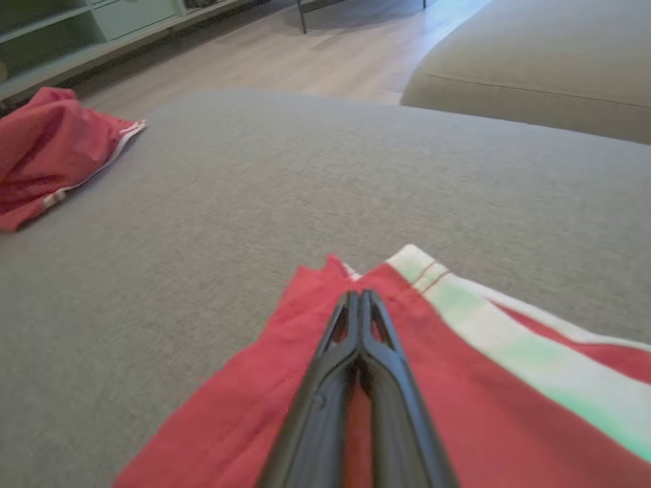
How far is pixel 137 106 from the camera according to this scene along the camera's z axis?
4.913 feet

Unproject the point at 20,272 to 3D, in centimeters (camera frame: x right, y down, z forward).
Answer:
(-20.2, 1.9, 23.2)

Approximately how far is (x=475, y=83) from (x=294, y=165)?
320mm

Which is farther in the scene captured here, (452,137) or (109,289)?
(452,137)

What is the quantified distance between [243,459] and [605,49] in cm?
55.7

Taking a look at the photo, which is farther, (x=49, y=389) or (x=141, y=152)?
(x=141, y=152)

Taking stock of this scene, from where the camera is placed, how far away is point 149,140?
34.2cm

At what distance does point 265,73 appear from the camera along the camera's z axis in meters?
1.505

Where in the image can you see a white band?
(510, 311)

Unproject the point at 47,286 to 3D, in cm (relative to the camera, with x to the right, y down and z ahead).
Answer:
(-17.0, 2.6, 21.6)

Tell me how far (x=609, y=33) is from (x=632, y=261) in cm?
46.3

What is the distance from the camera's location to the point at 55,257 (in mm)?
235

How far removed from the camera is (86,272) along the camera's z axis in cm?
21.6

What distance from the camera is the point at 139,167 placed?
30.1 cm

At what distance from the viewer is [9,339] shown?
19.4 centimetres

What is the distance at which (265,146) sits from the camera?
0.286 m

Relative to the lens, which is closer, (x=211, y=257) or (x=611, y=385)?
(x=611, y=385)

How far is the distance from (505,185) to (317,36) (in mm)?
1882
